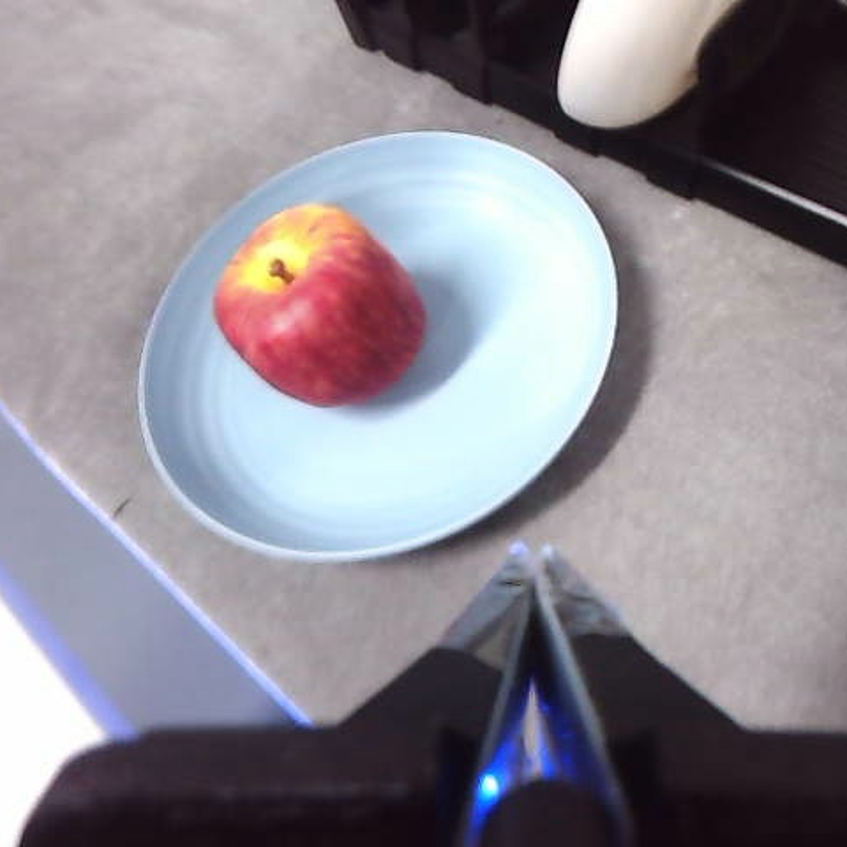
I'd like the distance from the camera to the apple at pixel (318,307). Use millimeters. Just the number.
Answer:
277
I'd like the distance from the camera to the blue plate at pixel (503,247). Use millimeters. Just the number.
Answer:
349
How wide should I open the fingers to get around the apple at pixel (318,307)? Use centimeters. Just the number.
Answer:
7.5
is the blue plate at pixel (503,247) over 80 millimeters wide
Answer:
yes
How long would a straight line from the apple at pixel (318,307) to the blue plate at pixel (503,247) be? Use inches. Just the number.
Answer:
4.0
